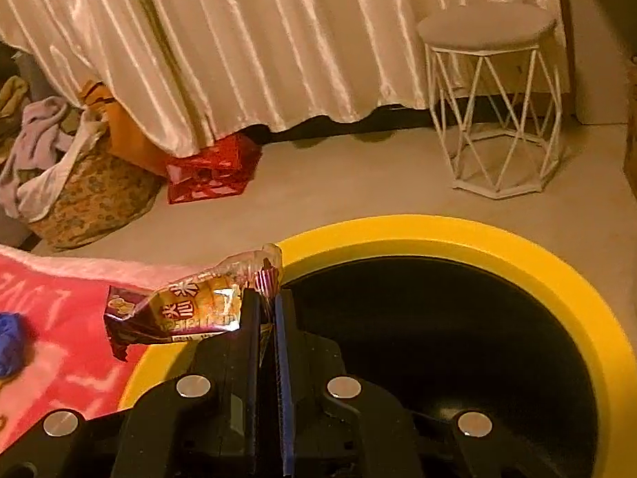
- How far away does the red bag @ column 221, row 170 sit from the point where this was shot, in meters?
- 1.505 m
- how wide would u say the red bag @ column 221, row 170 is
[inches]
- 7.4 in
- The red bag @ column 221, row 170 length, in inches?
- 13.5 in
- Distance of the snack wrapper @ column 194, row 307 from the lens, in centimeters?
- 14.2 cm
